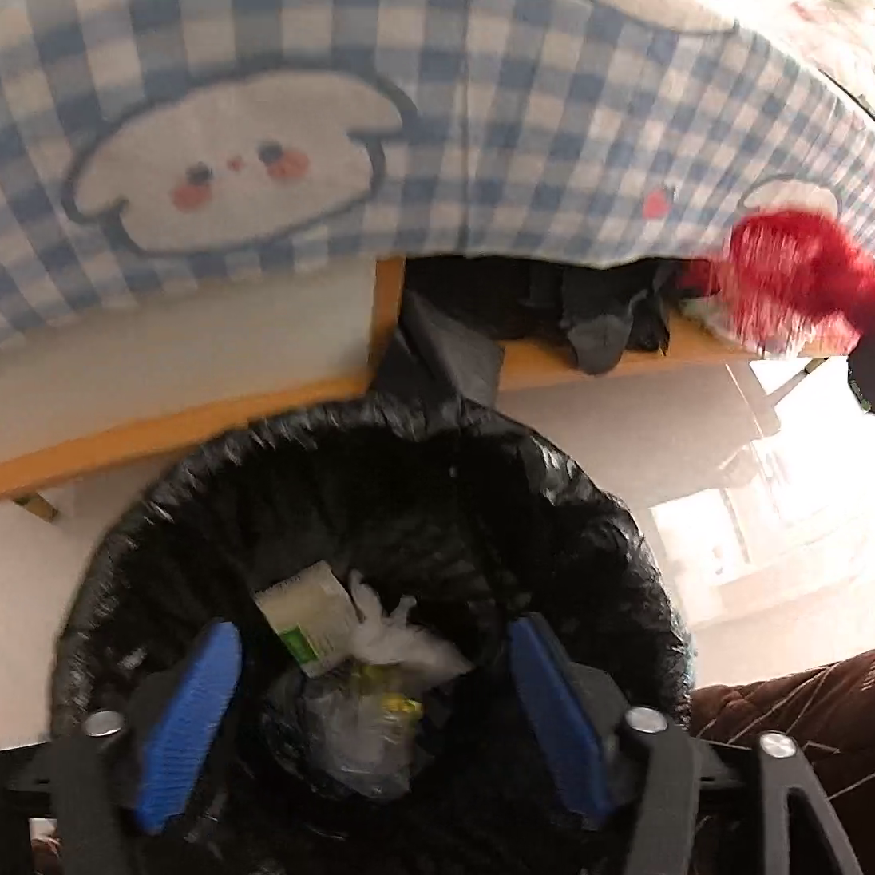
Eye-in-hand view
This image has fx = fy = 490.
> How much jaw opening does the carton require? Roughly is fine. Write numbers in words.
Six centimetres
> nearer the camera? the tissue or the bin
The bin
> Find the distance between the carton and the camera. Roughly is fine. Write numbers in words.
Thirty-five centimetres
